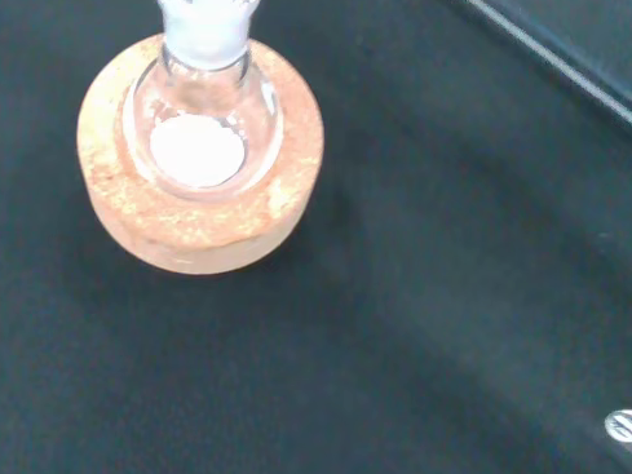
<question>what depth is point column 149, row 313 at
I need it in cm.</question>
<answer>25.8 centimetres</answer>
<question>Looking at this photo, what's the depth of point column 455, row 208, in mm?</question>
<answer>290 millimetres</answer>
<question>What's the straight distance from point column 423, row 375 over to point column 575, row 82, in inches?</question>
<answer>5.4 inches</answer>
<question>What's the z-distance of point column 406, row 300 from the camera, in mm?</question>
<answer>275 millimetres</answer>
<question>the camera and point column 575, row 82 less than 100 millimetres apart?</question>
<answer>no</answer>
